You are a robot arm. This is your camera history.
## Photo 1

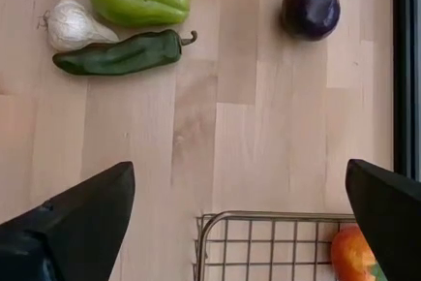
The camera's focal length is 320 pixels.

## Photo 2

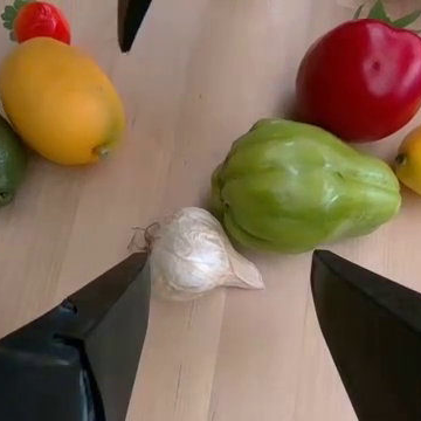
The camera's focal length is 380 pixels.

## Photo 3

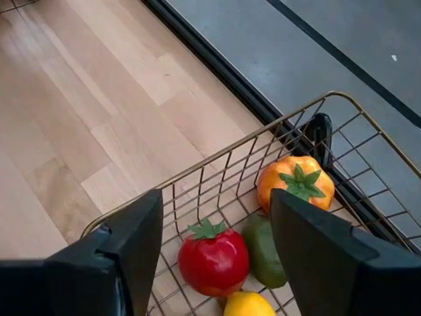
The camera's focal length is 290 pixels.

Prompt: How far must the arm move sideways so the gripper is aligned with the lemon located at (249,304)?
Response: 1.9 in right

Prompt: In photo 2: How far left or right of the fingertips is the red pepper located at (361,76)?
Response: 3.0 in right

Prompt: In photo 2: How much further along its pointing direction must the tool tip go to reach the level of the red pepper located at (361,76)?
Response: Roughly 4.3 in

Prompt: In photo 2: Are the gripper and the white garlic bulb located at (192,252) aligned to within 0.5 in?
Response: No

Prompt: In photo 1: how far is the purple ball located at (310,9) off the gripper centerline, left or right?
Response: 4.0 in right

